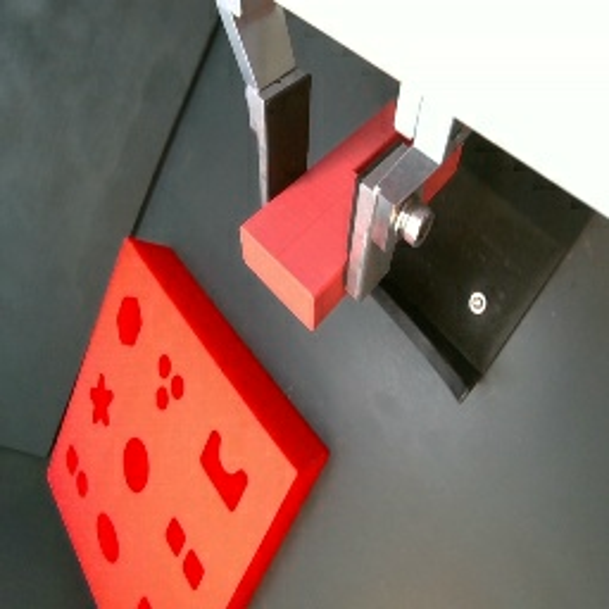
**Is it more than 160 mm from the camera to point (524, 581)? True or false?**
True

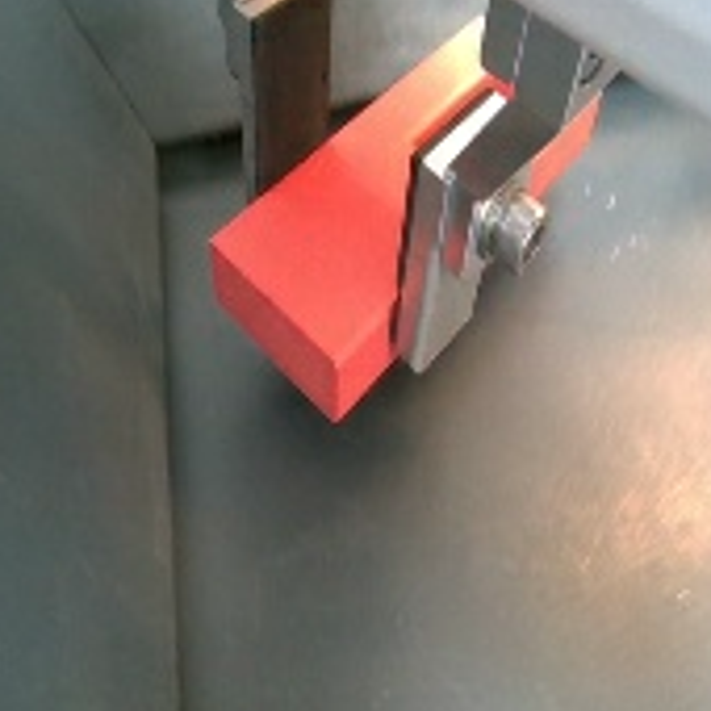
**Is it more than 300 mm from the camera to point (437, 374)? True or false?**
False

